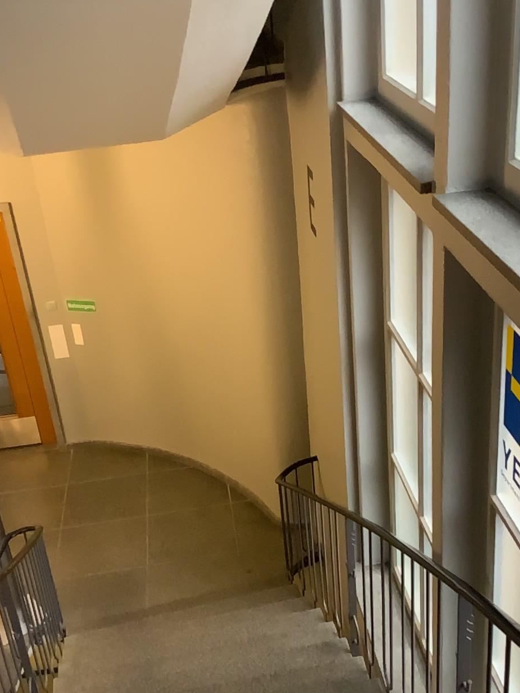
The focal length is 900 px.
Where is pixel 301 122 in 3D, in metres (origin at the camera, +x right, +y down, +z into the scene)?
(0.23, -1.24, 5.03)

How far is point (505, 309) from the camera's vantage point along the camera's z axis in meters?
2.35

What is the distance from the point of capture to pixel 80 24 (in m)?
3.36

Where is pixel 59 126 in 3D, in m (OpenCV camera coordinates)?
(-0.98, -1.08, 4.55)

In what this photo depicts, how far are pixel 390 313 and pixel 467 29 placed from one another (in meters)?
1.79

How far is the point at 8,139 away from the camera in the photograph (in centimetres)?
460

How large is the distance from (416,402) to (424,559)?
2.18ft

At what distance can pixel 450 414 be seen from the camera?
3268 mm

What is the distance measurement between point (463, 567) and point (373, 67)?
235 centimetres

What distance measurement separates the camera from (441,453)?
11.1 feet

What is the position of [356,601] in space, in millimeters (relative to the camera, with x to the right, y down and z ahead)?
(481, 1272, 4409)

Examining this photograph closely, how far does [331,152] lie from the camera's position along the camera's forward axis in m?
4.88

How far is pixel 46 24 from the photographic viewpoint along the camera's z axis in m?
3.33

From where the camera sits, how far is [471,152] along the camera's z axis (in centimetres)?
282

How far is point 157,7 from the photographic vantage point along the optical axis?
10.8 ft
